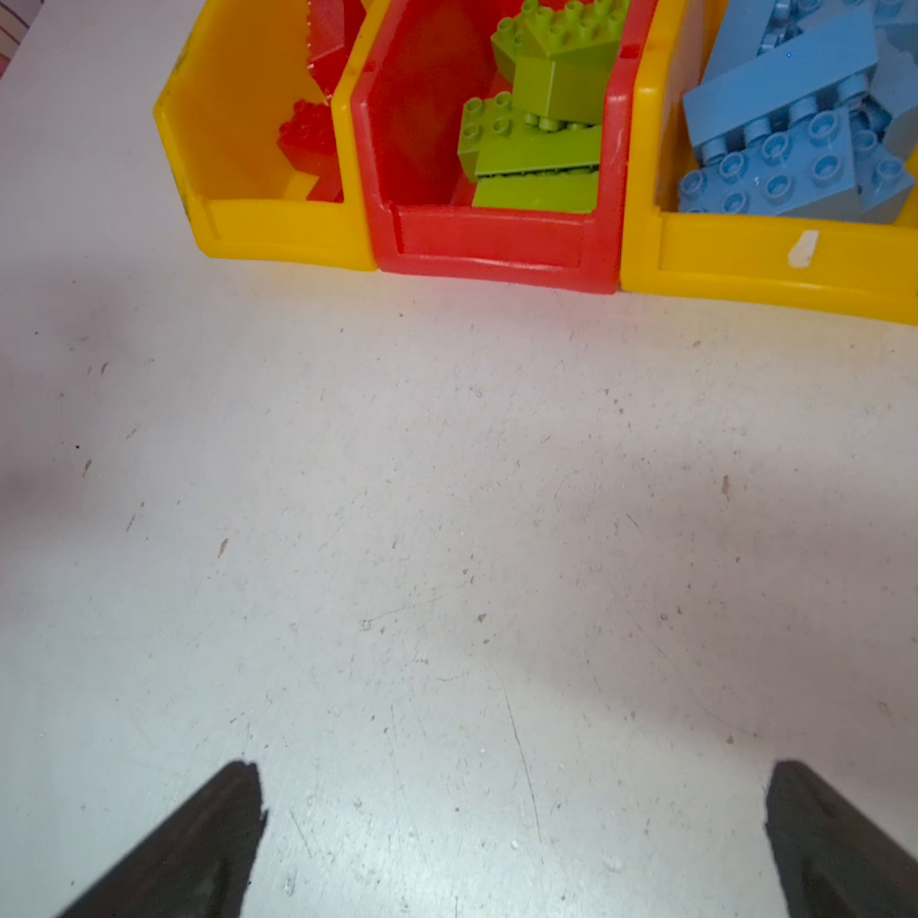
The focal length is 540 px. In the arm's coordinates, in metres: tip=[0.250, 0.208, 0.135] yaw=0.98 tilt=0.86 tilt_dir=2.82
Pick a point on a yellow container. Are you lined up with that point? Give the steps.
Yellow container: pixel (906, 270)
Going straight down, the gripper lands at: (600, 735)
Offset right in the picture ≈ 0.120 m
Offset up in the picture ≈ 0.139 m
Picture right, in the arm's axes = (cos(yaw), sin(yaw)) = (cos(0.98), sin(0.98)) = (0.557, 0.830)
Picture up, in the arm's axes = (-sin(yaw), cos(yaw)) = (-0.830, 0.557)
Move = offset right * picture right + offset up * picture up = 0.120 * (0.557, 0.830) + 0.139 * (-0.830, 0.557) = (-0.049, 0.177) m
Target = tip + move = (0.250, 0.208) + (-0.049, 0.177) = (0.201, 0.385) m
Distance to move = sqrt((-0.049)^2 + 0.177^2) = 0.184 m
Lined up (within 0.02 m)? 0.184 >= 0.02, so no
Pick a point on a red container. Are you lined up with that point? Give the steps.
Red container: pixel (433, 55)
Going straight down, the gripper lands at: (600, 735)
Offset right in the picture ≈ -0.052 m
Offset up in the picture ≈ 0.282 m
Picture right, in the arm's axes = (cos(yaw), sin(yaw)) = (cos(0.98), sin(0.98)) = (0.557, 0.830)
Picture up, in the arm's axes = (-sin(yaw), cos(yaw)) = (-0.830, 0.557)
Move = offset right * picture right + offset up * picture up = -0.052 * (0.557, 0.830) + 0.282 * (-0.830, 0.557) = (-0.263, 0.114) m
Target = tip + move = (0.250, 0.208) + (-0.263, 0.114) = (-0.013, 0.322) m
Distance to move = sqrt((-0.263)^2 + 0.114^2) = 0.287 m
Lined up (within 0.02 m)? 0.287 >= 0.02, so no
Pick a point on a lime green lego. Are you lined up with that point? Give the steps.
Lime green lego: pixel (556, 190)
Going straight down, the gripper lands at: (600, 735)
Offset right in the picture ≈ 0.001 m
Offset up in the picture ≈ 0.210 m
Picture right, in the arm's axes = (cos(yaw), sin(yaw)) = (cos(0.98), sin(0.98)) = (0.557, 0.830)
Picture up, in the arm's axes = (-sin(yaw), cos(yaw)) = (-0.830, 0.557)
Move = offset right * picture right + offset up * picture up = 0.001 * (0.557, 0.830) + 0.210 * (-0.830, 0.557) = (-0.174, 0.118) m
Target = tip + move = (0.250, 0.208) + (-0.174, 0.118) = (0.076, 0.326) m
Distance to move = sqrt((-0.174)^2 + 0.118^2) = 0.210 m
Lined up (within 0.02 m)? 0.210 >= 0.02, so no
